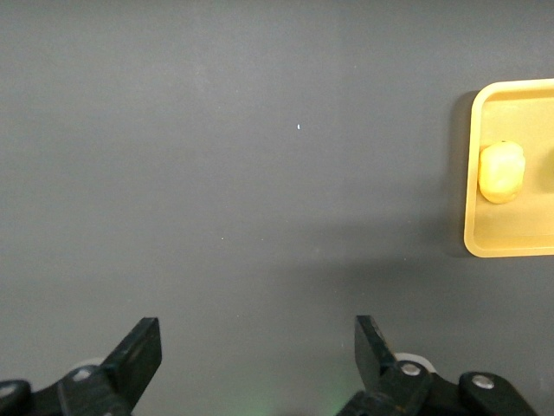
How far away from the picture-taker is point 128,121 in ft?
1.74

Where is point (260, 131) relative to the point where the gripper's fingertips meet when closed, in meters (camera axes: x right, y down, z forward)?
(-0.020, -0.188, 0.362)

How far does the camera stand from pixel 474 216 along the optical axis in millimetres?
540

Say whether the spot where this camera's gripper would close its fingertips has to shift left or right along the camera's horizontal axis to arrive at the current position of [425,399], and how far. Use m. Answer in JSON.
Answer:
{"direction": "right", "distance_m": 0.052}

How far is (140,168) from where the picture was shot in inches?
21.48

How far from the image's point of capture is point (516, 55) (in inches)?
19.30

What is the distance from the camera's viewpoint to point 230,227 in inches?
22.13

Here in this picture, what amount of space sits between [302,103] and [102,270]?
0.45 meters

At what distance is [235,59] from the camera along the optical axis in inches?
19.86

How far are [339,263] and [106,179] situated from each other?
41.3 centimetres

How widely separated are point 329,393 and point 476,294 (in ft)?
1.05

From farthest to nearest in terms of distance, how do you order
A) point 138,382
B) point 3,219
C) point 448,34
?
point 3,219, point 448,34, point 138,382

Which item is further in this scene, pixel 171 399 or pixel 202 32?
pixel 171 399

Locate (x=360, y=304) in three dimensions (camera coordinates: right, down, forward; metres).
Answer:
(0.141, 0.162, 0.585)

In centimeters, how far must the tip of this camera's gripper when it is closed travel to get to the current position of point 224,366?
51.8

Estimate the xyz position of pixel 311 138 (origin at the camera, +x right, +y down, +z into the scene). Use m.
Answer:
(0.049, -0.115, 0.526)

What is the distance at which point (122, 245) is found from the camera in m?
0.58

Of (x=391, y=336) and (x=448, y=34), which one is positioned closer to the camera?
(x=448, y=34)

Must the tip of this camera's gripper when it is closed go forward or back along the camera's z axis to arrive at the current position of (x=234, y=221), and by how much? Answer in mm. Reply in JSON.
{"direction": "forward", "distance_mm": 395}

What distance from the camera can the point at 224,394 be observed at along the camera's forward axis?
2.086 feet

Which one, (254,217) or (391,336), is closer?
(254,217)

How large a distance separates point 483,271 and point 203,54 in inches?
22.64

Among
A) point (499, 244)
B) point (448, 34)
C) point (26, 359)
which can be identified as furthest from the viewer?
point (26, 359)

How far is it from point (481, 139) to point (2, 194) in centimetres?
78.8

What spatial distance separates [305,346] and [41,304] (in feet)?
1.60

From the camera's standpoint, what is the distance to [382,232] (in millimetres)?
555

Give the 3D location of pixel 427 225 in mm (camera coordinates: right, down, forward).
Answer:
(243, 23, 550)
